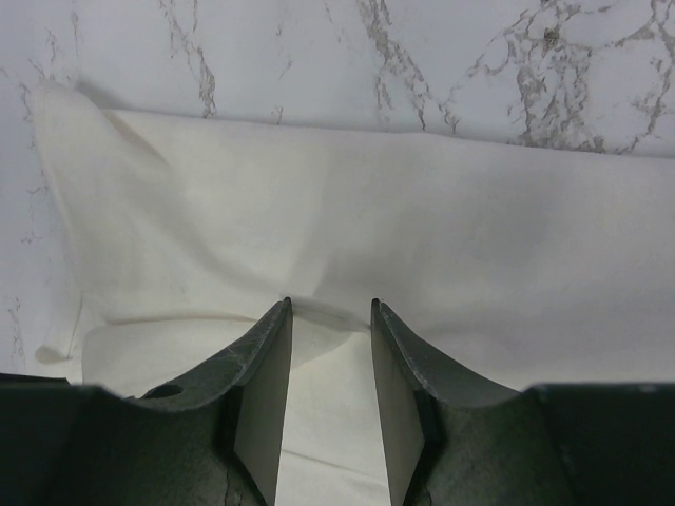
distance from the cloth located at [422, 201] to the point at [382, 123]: 4 centimetres
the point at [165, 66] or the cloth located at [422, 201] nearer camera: the cloth located at [422, 201]
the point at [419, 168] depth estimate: 15 centimetres
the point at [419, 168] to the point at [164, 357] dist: 16 centimetres
